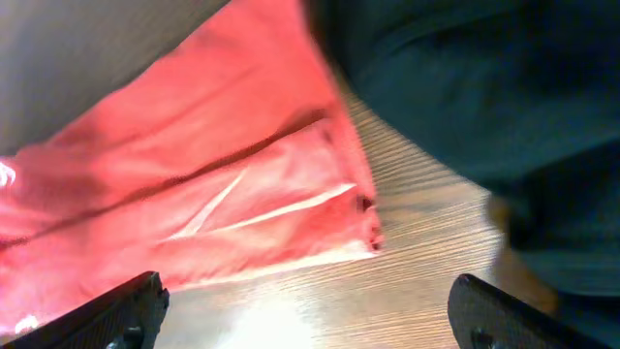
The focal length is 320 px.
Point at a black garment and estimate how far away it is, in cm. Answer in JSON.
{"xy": [487, 74], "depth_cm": 13.9}
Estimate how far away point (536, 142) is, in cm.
14.0
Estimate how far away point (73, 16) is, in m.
0.252
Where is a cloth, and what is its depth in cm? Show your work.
Position in the image: (201, 183)
Edges: (147, 69), (193, 286)
Size in the image = √((193 - 147)² + (286 - 69)²) = 222 px
Actual size ≈ 19.0 cm
Depth = focal length · actual size / size in the image = 320 · 19.0 / 222 = 27.4 cm
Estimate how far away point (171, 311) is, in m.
0.310
